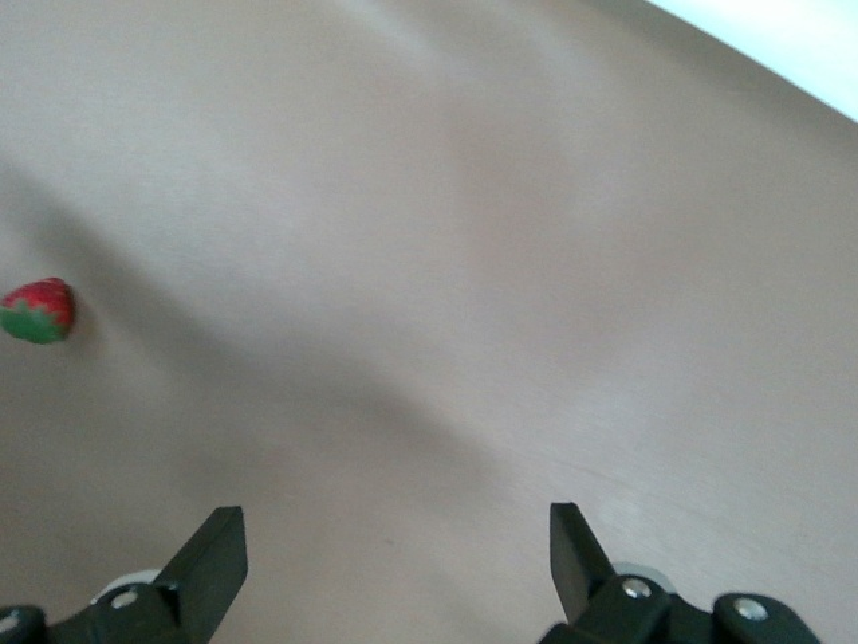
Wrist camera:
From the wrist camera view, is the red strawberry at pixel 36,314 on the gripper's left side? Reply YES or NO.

YES

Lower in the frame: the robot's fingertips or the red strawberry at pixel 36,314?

the robot's fingertips

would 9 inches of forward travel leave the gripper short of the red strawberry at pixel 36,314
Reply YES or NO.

NO

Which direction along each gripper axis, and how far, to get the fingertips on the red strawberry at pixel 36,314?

left by 7.7 inches; up by 2.1 inches; forward by 4.4 inches

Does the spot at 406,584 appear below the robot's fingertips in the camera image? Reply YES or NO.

YES

